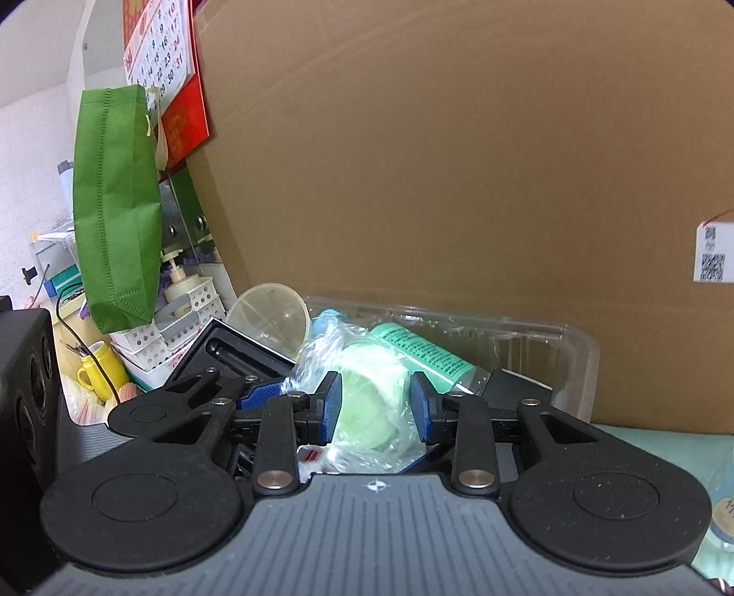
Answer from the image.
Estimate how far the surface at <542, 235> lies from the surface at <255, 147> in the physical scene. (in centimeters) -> 28.7 cm
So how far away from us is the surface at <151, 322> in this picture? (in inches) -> 16.8 in
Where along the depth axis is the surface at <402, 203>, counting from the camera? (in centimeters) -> 25.5 cm
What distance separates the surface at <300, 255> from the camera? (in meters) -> 0.361 m
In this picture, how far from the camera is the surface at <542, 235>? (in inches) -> 8.0 in
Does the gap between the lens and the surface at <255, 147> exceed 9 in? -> yes
